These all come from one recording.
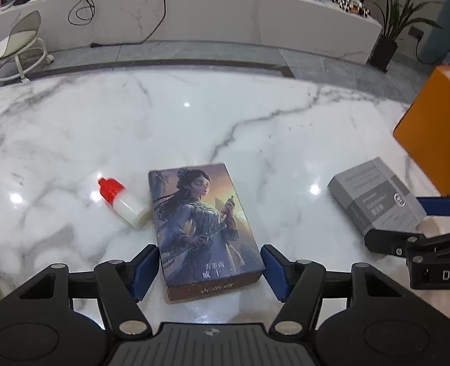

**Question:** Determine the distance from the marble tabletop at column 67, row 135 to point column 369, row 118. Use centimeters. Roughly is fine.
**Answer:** 36

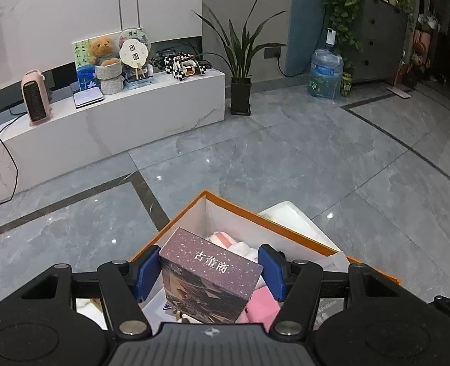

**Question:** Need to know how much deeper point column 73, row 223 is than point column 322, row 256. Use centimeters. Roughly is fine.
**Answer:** 65

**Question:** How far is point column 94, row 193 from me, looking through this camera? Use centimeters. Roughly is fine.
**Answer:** 110

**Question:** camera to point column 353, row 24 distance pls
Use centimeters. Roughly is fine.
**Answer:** 176

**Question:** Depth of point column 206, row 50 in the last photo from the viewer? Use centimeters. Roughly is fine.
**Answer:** 156

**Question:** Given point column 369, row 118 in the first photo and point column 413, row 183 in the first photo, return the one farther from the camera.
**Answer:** point column 369, row 118 in the first photo

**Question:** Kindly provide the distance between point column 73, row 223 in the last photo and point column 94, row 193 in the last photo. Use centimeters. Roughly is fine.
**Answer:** 18

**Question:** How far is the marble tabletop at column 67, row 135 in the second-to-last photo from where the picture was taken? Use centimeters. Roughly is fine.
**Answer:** 22

